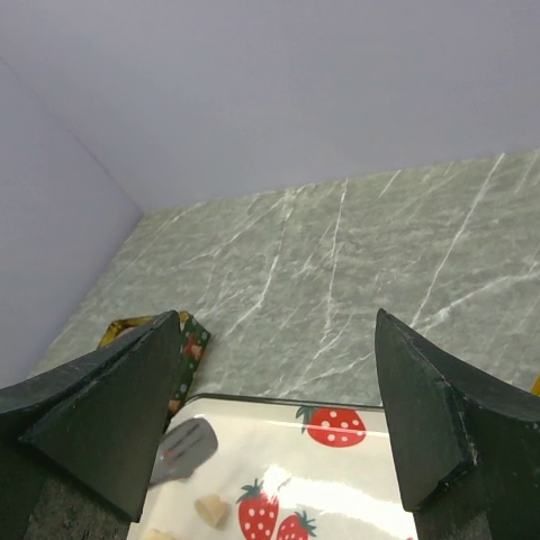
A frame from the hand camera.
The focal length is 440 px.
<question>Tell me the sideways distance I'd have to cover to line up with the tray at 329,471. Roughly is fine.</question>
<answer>0.04m to the right.</answer>
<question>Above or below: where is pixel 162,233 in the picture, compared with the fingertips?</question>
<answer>Above.</answer>
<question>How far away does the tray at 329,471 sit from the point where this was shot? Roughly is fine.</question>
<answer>0.43m.</answer>
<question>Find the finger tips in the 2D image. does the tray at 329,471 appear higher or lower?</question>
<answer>Lower.</answer>
